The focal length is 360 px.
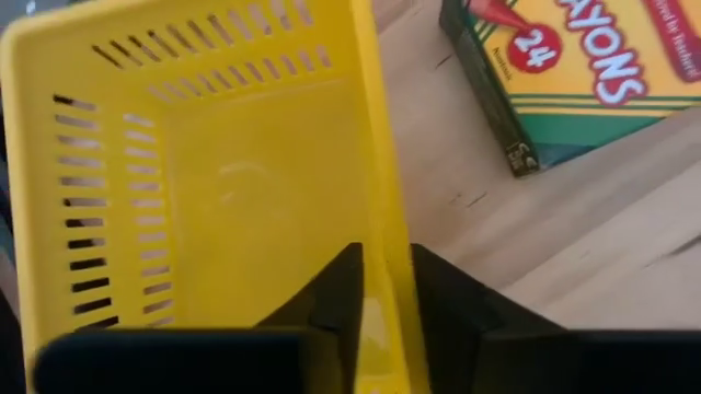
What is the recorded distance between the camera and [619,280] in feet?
0.43

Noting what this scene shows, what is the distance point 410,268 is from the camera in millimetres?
85

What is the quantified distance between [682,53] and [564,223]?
6.4cm

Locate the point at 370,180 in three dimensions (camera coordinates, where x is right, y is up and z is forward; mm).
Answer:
(7, 8, 147)

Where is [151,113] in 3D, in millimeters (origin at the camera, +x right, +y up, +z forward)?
(-90, 39, 157)

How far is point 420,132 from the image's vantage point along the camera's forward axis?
0.15 meters

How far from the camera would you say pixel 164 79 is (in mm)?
143

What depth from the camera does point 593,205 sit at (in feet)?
0.44

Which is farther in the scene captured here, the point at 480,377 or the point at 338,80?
the point at 338,80

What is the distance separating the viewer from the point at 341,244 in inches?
5.80

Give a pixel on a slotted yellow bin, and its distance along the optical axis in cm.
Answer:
(208, 164), 15.9 cm

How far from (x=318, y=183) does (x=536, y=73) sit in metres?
0.09

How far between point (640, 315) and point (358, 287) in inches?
4.58

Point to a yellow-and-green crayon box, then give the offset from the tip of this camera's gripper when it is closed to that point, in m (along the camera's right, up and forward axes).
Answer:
(570, 77), offset (0.059, 0.058, 0.003)

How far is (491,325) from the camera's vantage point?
2.31 inches

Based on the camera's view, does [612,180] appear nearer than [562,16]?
No

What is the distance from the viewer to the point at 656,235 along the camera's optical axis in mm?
130

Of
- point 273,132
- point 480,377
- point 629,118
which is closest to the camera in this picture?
point 480,377

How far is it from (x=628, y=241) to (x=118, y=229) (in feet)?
0.64
